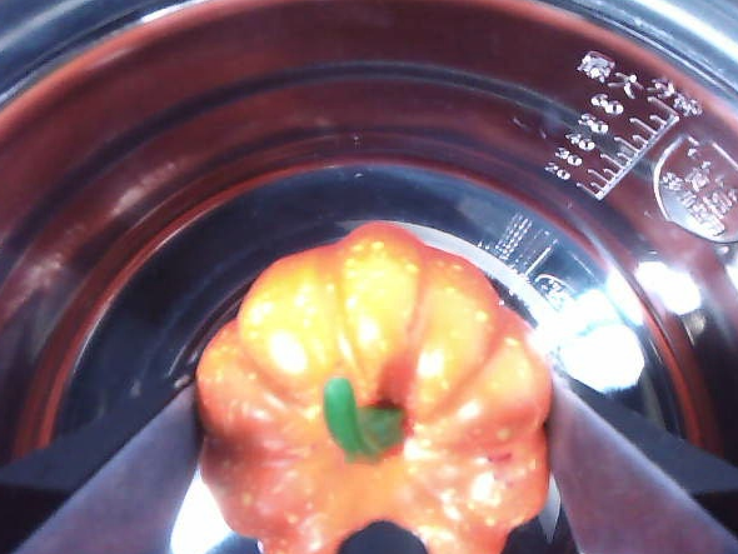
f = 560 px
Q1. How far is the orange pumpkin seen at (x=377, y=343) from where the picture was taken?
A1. Around 0.108 metres.

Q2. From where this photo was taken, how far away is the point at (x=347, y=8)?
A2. Around 0.128 metres.

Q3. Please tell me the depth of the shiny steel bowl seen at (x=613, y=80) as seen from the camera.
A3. Around 0.131 metres.

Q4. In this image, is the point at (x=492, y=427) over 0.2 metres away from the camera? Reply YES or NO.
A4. NO.

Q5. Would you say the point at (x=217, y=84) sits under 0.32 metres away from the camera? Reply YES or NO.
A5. YES.

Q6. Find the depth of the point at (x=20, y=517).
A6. Around 0.076 metres.

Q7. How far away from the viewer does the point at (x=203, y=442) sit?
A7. Around 0.123 metres.

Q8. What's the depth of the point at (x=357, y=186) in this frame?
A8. Around 0.182 metres.

